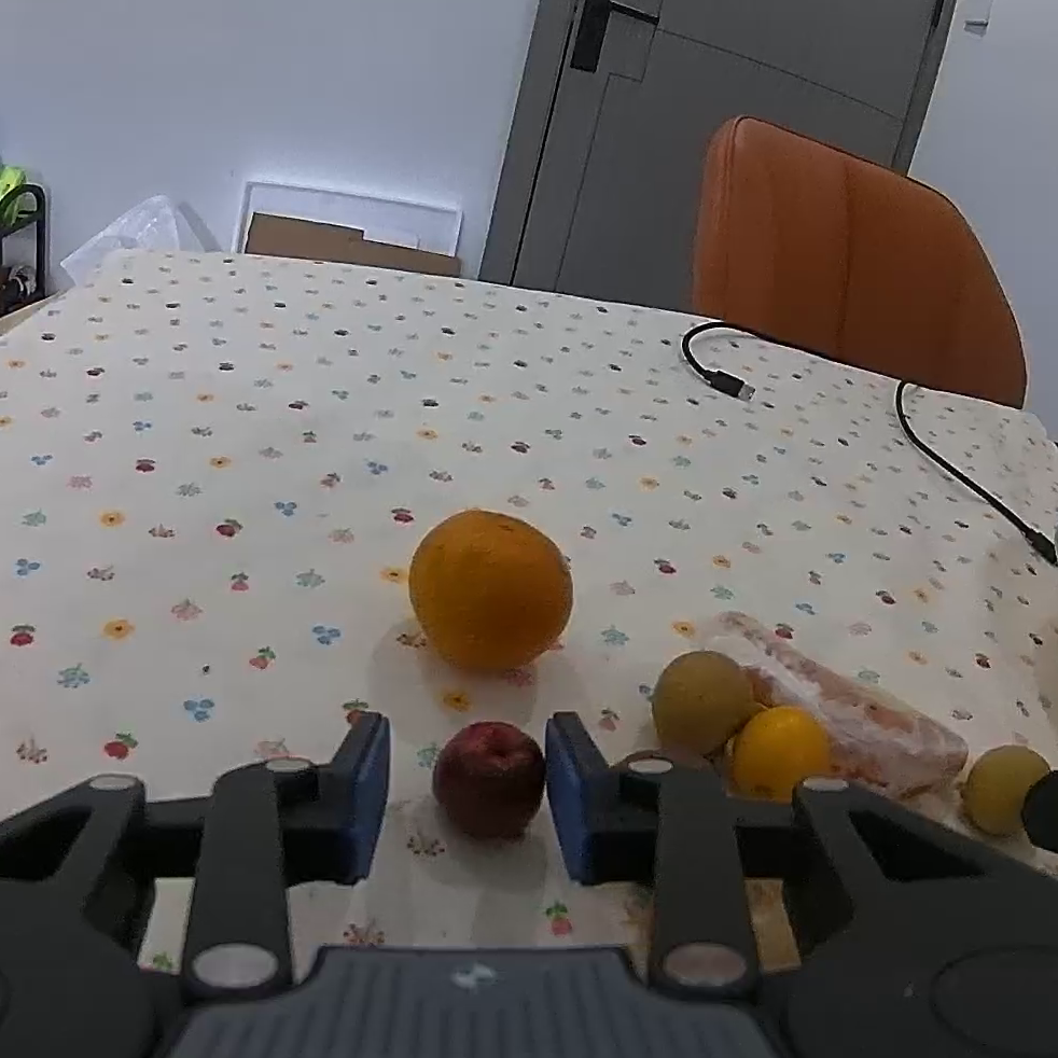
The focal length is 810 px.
> In a photo editor, should I drag the greenish fruit seen at 705,699 left or right to bring it horizontally closer to the bigger orange seen at 489,583?
left
> In a swap of the red fruit seen at 489,773 and the greenish fruit seen at 705,699, is the red fruit seen at 489,773's trip across the image toward the right or left?
right
> Taking image rows numbered from the bottom, is the row of the red fruit seen at 489,773 minus the row of the bigger orange seen at 489,583 positive or negative?
negative
